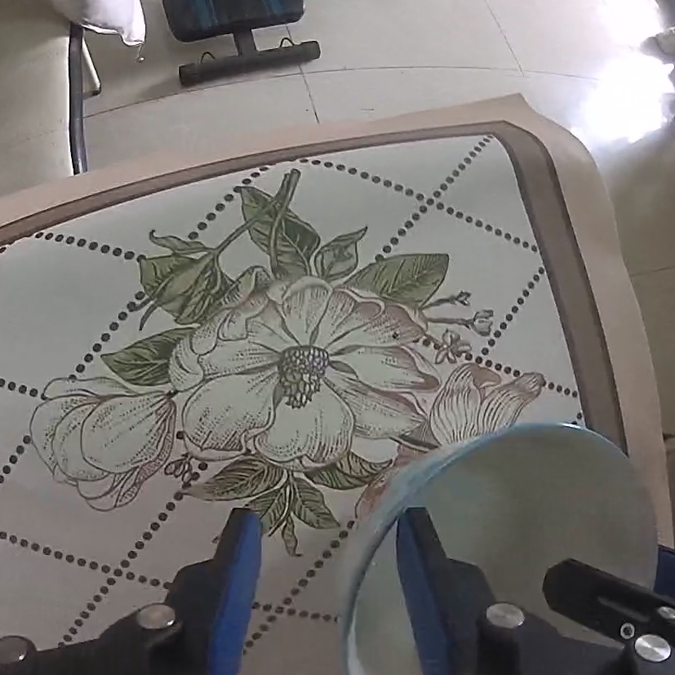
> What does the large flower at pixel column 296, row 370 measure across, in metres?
0.086 metres.
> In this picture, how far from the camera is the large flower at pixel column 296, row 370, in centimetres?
18.1 centimetres.
